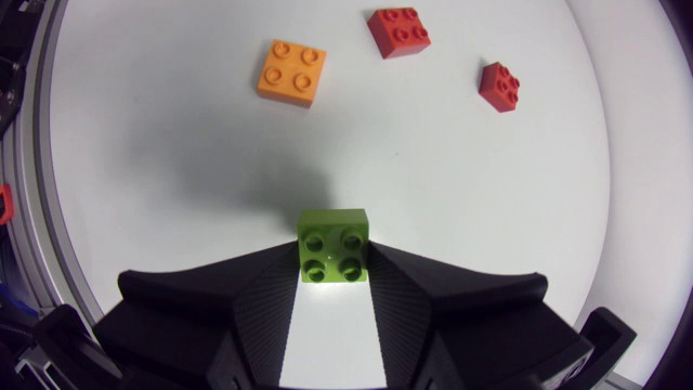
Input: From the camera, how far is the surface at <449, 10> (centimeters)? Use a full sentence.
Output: The surface at <449, 10> sits 16.3 cm from the camera.
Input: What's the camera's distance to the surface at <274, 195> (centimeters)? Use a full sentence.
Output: Seen from the camera, the surface at <274, 195> lies at a depth of 14.3 cm.
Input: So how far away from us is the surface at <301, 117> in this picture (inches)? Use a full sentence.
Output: The distance between the lens and the surface at <301, 117> is 5.6 in.
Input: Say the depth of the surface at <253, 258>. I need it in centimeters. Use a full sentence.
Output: The camera is separated from the surface at <253, 258> by 7.1 cm.
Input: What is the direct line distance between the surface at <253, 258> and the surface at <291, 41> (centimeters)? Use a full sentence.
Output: Going straight from the surface at <253, 258> to the surface at <291, 41> covers 13.1 cm.
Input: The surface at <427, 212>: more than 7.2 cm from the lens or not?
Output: Yes.
